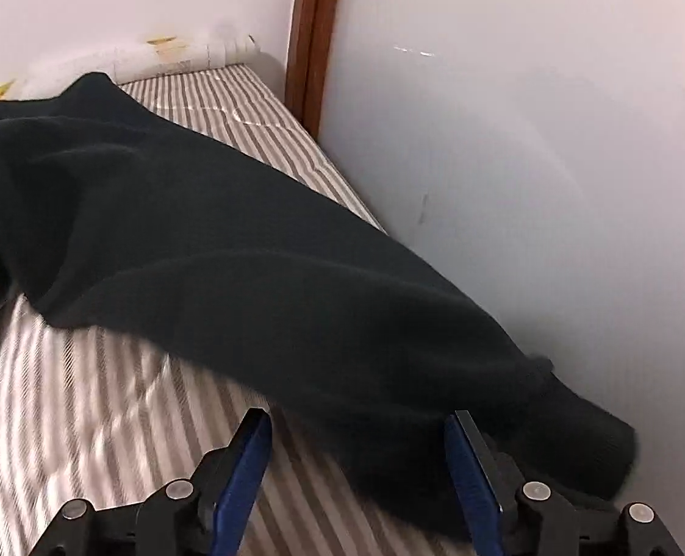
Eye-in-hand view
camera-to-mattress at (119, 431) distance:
107 mm.
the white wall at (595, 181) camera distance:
197 mm.
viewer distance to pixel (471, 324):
123 mm.
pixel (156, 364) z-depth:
129 mm.
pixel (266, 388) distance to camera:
111 mm.
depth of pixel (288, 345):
115 mm.
